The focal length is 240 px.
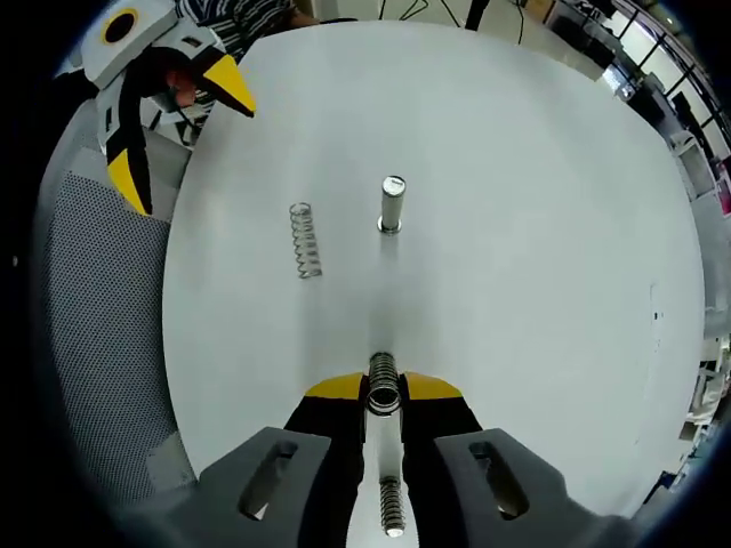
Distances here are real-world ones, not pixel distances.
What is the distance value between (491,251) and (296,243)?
0.141 m

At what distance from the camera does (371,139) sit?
0.593 feet

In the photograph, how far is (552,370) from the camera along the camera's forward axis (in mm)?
145

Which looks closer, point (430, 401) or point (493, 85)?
point (430, 401)

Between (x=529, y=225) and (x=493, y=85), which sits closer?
(x=529, y=225)

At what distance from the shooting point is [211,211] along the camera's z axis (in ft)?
0.565

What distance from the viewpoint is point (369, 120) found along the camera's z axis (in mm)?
185

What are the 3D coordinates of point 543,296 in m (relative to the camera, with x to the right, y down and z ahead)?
(0.133, 0.020, 0.156)

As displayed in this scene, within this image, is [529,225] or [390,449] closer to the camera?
[390,449]

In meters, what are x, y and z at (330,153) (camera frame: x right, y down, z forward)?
(-0.035, -0.095, 0.179)

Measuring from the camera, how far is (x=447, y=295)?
15.8 centimetres

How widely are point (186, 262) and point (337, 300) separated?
142mm

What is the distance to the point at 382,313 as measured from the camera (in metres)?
0.156

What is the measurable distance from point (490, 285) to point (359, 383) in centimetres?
11.4

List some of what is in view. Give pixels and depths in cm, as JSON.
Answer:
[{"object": "upright spring", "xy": [384, 384], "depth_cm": 11.2}]

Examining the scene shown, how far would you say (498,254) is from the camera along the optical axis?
0.162 metres

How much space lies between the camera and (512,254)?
162 millimetres

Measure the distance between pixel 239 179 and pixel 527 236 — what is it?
24.6 cm
